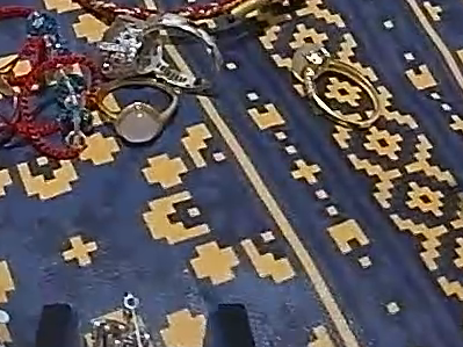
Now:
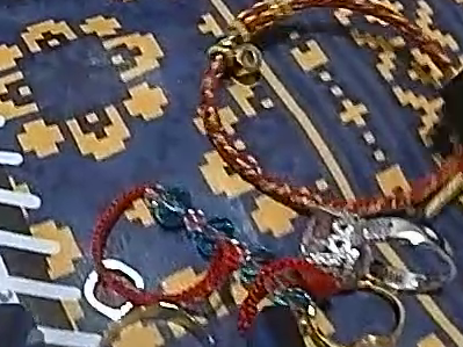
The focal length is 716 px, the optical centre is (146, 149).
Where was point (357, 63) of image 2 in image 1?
out of view
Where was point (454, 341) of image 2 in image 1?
[217, 129]
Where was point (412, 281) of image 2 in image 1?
[193, 82]
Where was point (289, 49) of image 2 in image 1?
out of view
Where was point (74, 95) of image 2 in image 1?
out of view
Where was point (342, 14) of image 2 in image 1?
out of view
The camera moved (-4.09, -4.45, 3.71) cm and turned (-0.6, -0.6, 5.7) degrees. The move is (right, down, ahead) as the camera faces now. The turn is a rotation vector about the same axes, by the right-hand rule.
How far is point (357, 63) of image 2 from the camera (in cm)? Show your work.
Match in image 1: out of view, so can't triangulate
Estimated depth ~ 16.2 cm
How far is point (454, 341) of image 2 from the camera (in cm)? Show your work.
Match in image 1: (217, 129)
Lens distortion: too large to triangulate
Estimated depth ~ 12.5 cm
